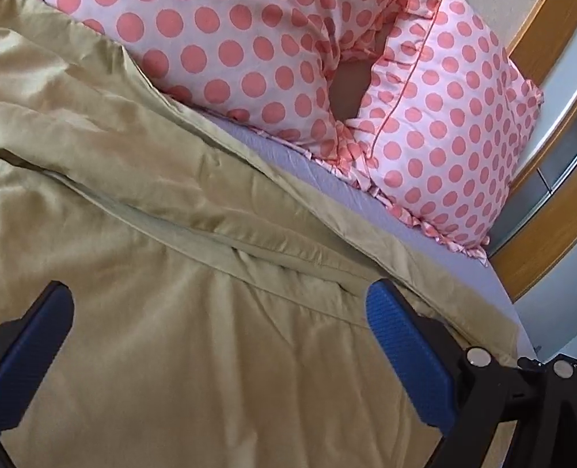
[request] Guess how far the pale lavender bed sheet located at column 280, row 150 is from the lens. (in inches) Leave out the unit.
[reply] 16.5
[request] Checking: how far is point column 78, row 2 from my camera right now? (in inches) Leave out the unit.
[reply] 9.4
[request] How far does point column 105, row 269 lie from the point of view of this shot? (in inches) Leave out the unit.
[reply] 6.6
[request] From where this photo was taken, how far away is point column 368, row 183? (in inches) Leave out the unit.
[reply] 19.4
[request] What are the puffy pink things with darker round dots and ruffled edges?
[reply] Pillows
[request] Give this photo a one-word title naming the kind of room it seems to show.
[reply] Bedroom
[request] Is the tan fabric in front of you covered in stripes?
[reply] No, it's plain.
